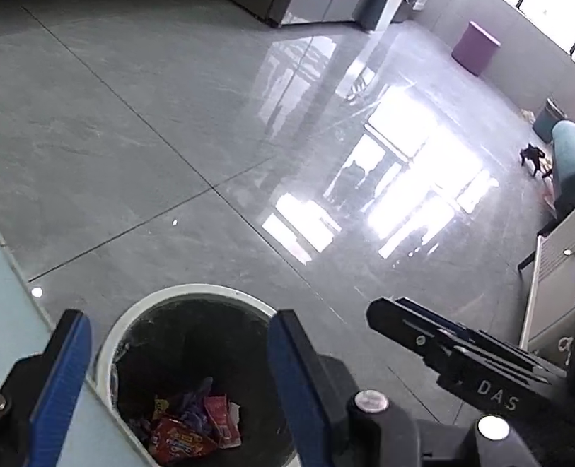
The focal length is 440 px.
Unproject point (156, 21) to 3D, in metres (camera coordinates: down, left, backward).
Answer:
(-0.783, 0.451, -1.409)

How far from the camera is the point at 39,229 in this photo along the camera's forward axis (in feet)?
2.331

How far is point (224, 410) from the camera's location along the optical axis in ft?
1.849

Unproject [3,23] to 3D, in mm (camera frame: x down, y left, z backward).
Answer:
(-668, 856, -1029)

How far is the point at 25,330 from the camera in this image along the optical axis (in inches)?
7.22

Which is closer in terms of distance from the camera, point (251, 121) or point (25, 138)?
point (25, 138)

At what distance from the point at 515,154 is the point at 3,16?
2760 millimetres

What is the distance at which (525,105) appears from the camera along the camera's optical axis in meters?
3.374

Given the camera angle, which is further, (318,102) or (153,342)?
(318,102)

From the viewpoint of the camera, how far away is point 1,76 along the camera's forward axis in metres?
0.890

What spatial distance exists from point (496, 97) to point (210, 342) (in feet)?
11.649

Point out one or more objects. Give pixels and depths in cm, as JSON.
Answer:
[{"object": "grey tiled floor", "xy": [150, 126], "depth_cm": 103.4}, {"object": "round white trash bin", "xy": [197, 295], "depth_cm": 48.7}]

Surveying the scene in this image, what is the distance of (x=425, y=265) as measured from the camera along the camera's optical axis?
1216 mm

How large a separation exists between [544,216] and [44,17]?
246.7cm

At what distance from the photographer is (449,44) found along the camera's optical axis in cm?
352.0

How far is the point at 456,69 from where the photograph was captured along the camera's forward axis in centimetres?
310.4

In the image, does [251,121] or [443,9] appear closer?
[251,121]

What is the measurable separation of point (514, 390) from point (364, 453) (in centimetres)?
12.8
